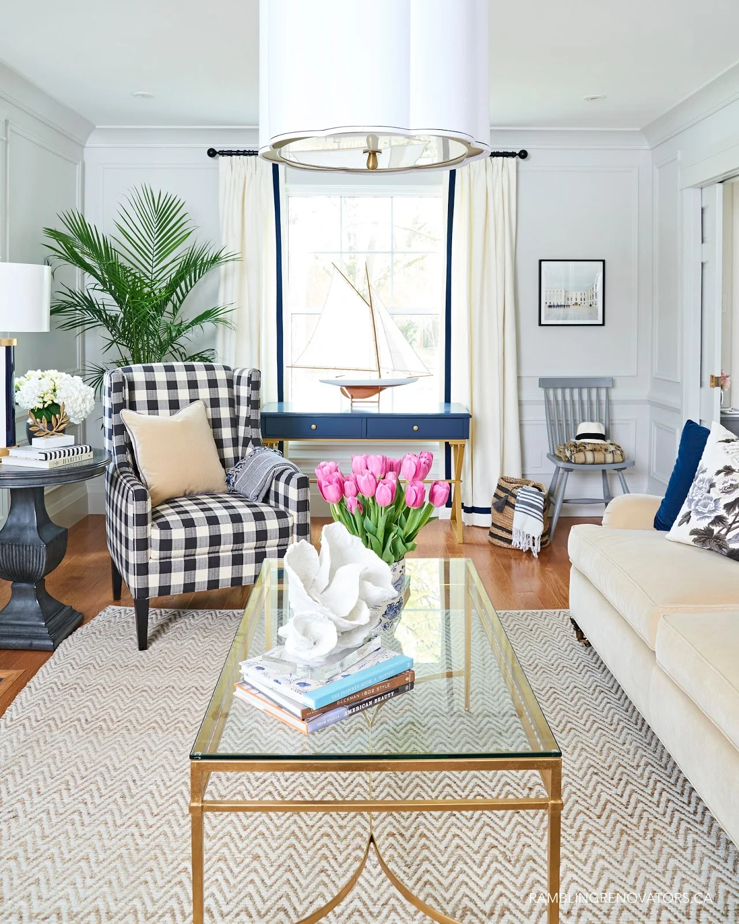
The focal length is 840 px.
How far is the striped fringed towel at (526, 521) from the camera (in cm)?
460.9
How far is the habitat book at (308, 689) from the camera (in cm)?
172.9
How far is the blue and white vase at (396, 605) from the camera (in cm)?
222.7
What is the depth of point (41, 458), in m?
3.141
